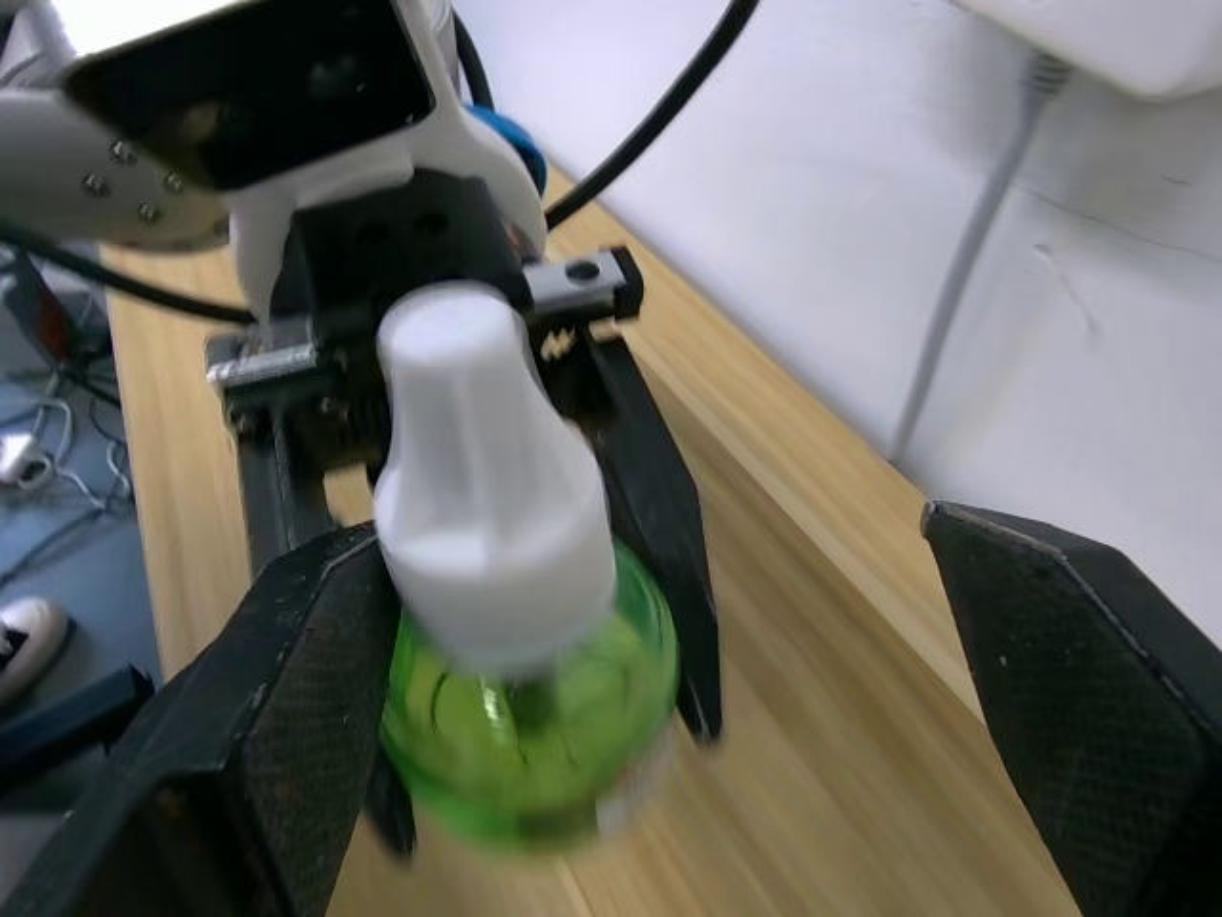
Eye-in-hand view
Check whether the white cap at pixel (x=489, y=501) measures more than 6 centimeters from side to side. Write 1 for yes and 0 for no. 0
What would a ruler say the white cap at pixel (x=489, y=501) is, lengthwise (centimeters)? 4.6
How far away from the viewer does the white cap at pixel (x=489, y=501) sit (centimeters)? 7.9
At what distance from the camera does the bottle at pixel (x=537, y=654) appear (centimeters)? 9.0
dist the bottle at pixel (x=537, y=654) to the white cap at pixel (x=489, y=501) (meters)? 0.023
